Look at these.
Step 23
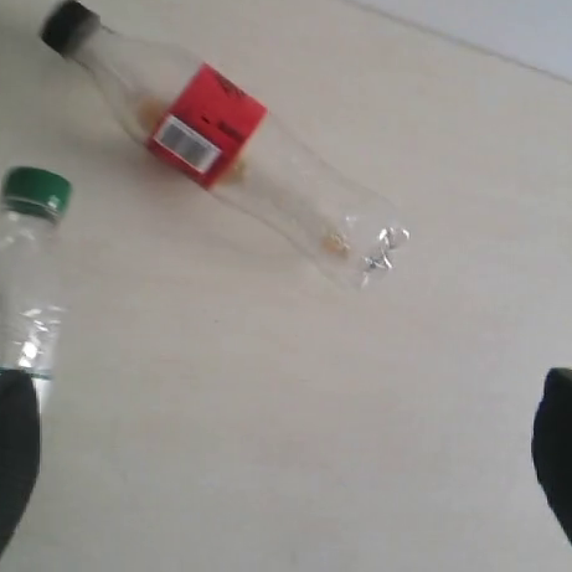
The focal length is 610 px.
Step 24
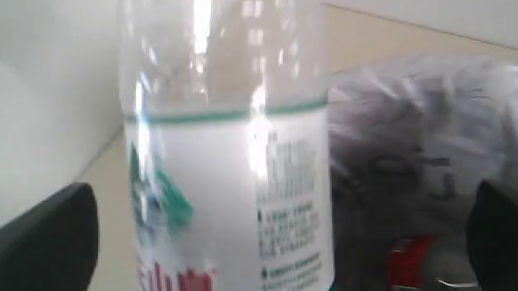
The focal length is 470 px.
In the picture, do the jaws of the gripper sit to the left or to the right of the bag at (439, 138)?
Left
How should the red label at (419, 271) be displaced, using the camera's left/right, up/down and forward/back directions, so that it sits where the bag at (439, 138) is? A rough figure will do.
2 cm to the right, 9 cm up, 2 cm forward
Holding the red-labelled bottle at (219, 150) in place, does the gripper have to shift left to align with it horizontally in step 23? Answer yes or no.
Yes
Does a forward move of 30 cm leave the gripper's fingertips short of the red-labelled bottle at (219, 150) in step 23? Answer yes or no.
No
